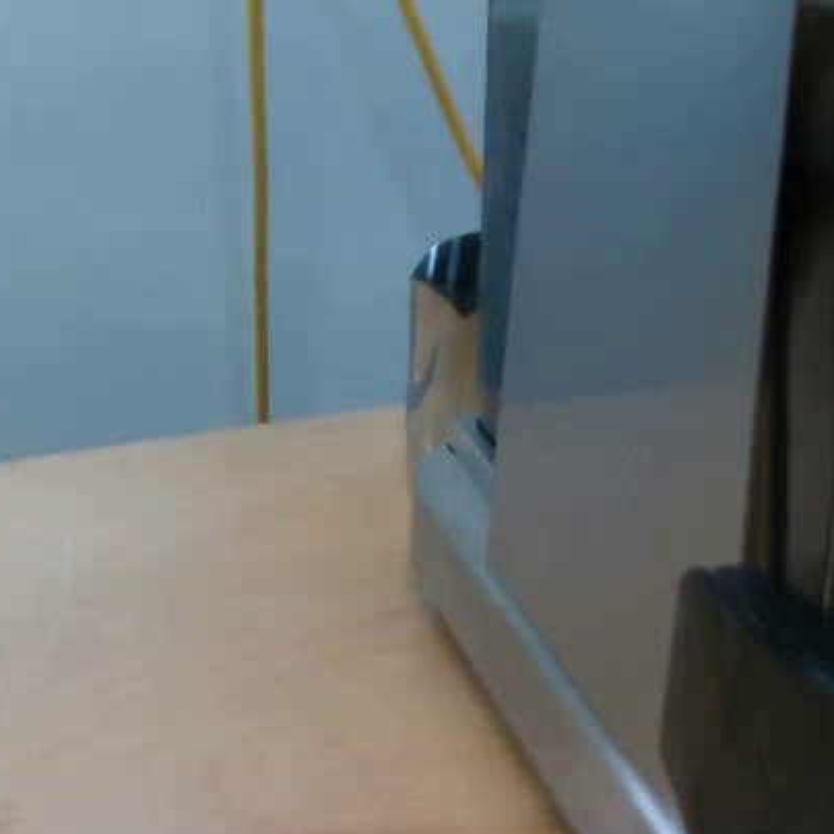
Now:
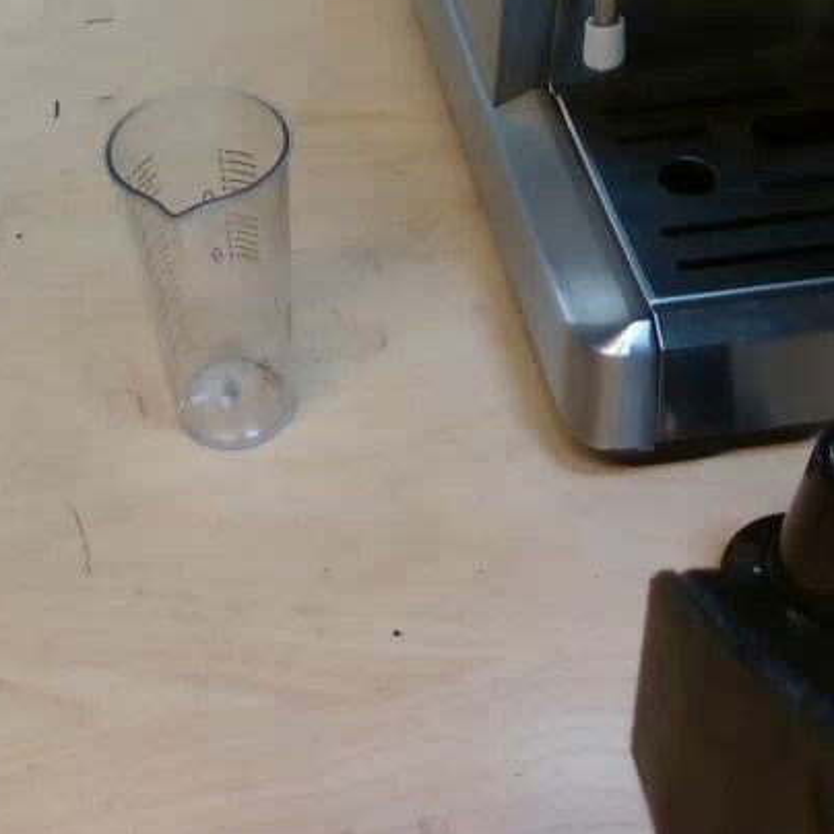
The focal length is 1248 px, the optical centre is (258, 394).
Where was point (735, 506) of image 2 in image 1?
out of view
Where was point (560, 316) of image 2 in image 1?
out of view
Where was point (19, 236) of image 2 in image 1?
out of view
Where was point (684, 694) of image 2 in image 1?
on the gripper
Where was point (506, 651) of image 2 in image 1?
out of view
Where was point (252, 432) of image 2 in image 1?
out of view
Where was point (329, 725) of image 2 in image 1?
out of view
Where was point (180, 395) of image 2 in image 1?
out of view
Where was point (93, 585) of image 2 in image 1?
out of view
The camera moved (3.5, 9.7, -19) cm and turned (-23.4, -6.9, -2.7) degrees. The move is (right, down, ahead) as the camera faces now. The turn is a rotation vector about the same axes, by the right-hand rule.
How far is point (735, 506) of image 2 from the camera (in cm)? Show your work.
Same point in image 1: out of view, so can't triangulate
Depth by eye ~ 39.1 cm
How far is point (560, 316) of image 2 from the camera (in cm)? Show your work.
Same point in image 1: out of view, so can't triangulate
Depth by eye ~ 38.2 cm
